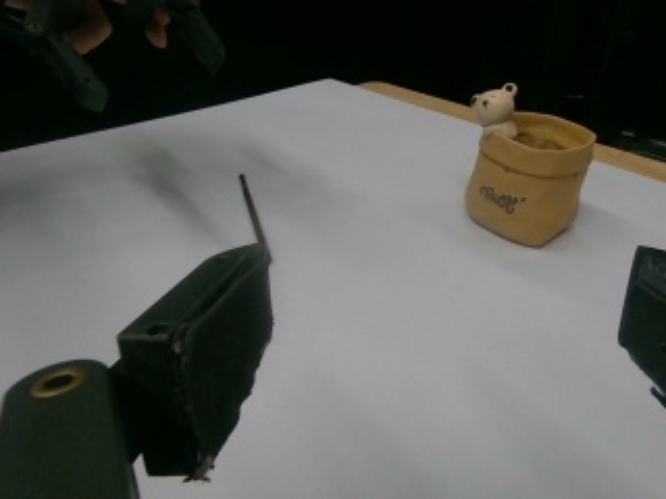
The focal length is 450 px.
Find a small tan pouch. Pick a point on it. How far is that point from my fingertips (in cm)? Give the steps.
Where the fingertips would meet: pixel (436, 275), depth ≈ 11.2 cm
Small tan pouch: pixel (531, 167), depth ≈ 30.0 cm
Forward = object depth - fingertip depth = 30.0 - 11.2 = 18.8 cm
Right of the fingertips ≈ 7.8 cm
Down from the fingertips ≈ -6.1 cm
Straight-line distance = √(forward² + right² + down²) = √(18.8² + 7.8² + (-6.1)²) = 21.2 cm
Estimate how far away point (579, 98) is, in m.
1.73
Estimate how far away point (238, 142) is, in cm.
50.4
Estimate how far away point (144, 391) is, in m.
0.07
